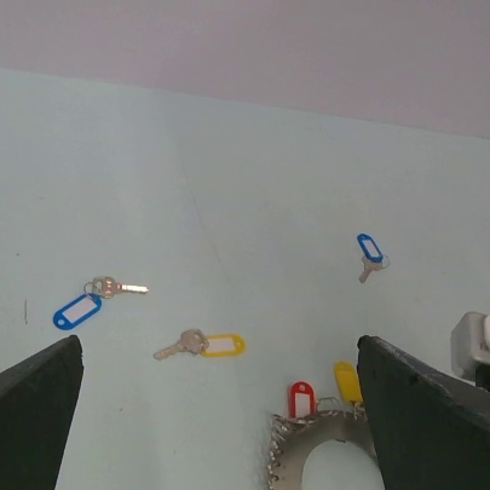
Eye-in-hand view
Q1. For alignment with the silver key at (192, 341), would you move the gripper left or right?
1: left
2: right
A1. 1

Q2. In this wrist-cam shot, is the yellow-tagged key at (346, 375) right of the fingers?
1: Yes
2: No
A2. 1

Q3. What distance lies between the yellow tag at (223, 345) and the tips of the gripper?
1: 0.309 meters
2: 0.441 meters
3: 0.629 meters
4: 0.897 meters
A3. 1

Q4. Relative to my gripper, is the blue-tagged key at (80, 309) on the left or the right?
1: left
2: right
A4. 1

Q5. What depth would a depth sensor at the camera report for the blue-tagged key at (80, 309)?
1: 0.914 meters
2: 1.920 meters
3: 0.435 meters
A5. 3

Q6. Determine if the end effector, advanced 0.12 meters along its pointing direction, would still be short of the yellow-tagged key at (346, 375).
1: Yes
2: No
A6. 1

